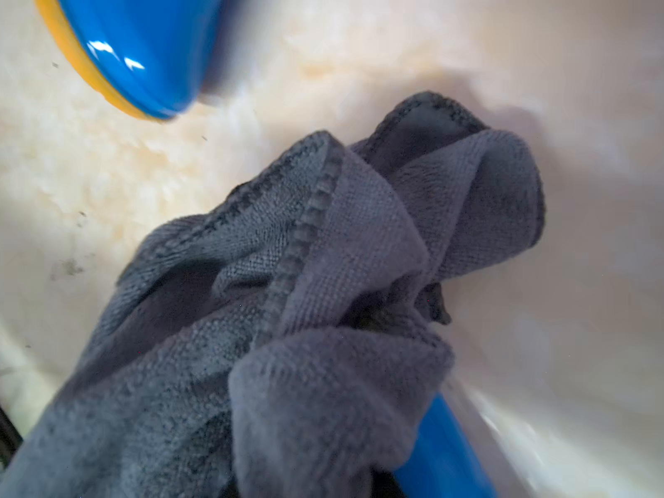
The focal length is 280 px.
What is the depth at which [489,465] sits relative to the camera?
11.8cm

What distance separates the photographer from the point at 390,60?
12.3 cm

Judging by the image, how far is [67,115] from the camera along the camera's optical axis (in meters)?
0.219

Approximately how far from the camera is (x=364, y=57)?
126mm

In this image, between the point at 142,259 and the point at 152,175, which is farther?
the point at 152,175

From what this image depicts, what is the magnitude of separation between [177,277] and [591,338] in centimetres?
14.0

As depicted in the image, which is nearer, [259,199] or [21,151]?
[259,199]

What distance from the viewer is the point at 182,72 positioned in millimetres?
119

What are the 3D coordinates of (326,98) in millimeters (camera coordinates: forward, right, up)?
(134, -3, 68)

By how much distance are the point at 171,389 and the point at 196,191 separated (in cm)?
12.9

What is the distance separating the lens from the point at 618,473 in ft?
0.341

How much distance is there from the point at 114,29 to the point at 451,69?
0.134 meters

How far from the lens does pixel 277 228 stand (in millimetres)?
78

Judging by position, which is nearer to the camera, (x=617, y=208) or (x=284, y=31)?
(x=617, y=208)

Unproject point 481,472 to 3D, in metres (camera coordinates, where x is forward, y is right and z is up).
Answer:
(0.111, 0.056, -0.078)

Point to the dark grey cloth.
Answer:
(312, 302)

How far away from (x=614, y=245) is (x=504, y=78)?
0.221 ft

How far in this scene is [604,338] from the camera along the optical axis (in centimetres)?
10.3
